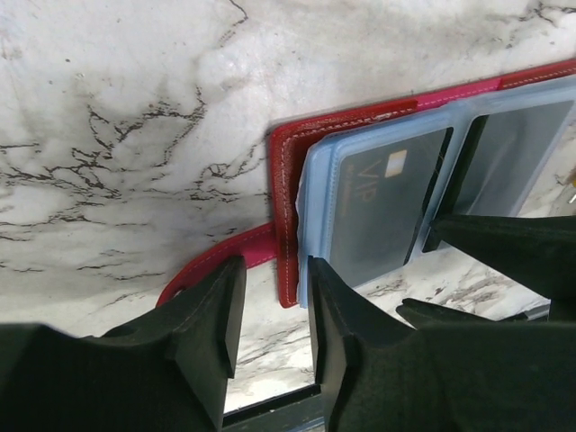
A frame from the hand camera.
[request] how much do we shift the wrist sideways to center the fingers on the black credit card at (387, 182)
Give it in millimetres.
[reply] right 46 millimetres
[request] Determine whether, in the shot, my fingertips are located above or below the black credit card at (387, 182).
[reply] below
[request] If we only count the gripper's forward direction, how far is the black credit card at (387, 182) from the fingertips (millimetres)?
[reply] 22 millimetres
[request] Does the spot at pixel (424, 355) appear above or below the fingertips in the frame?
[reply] below
